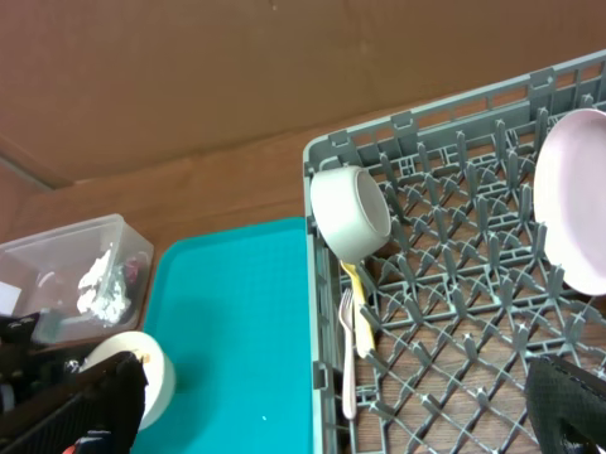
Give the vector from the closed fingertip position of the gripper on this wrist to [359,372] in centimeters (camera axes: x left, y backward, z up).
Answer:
(-6.3, -41.0, -14.6)

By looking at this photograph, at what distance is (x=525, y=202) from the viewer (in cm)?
49.2

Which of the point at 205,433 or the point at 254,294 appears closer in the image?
the point at 205,433

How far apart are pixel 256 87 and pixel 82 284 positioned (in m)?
0.485

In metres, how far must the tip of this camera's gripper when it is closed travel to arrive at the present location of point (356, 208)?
0.344

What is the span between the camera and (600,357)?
15.99 inches

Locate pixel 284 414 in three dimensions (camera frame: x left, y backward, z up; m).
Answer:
(0.022, -0.527, -0.240)

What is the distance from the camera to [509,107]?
1.826 ft

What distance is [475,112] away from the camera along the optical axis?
590 mm

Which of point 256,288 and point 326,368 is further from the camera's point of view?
point 256,288

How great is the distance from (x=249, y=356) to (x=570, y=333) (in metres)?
0.408

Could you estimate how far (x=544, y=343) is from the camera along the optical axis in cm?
43.4

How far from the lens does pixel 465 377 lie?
1.493 feet

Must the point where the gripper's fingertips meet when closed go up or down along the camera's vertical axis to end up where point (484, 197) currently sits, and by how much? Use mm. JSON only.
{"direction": "up", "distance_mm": 77}

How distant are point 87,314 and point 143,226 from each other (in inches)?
8.85

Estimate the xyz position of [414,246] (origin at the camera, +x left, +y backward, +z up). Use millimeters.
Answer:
(-158, -566, -27)

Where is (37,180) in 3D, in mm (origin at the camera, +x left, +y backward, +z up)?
(652, -1055, 114)

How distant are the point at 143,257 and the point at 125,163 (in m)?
0.309

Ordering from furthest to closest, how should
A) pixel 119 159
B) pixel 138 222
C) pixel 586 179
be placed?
pixel 119 159 → pixel 138 222 → pixel 586 179

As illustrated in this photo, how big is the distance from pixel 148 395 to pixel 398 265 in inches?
14.23

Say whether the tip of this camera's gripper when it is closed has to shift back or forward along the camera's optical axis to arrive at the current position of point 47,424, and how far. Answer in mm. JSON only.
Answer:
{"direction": "back", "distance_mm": 27}

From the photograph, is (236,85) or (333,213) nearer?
(333,213)

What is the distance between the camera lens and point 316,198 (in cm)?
45.2

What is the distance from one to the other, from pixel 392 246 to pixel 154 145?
576 mm

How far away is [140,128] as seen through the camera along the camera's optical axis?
85.2 cm

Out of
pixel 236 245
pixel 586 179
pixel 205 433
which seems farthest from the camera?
pixel 236 245

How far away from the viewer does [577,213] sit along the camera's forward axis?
0.420 meters
